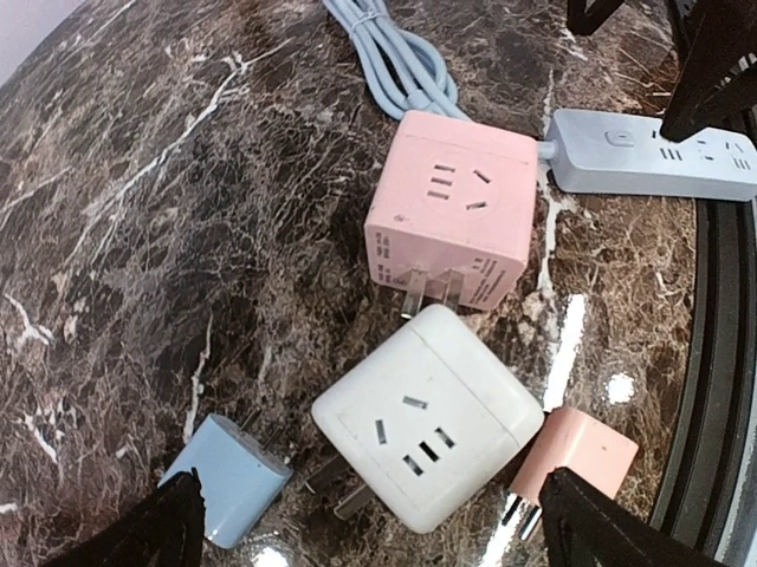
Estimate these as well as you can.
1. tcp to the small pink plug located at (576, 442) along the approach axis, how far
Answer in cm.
3.8 cm
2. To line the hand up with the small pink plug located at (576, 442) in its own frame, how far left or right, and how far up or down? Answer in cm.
7.9 cm to the right, 2.5 cm down
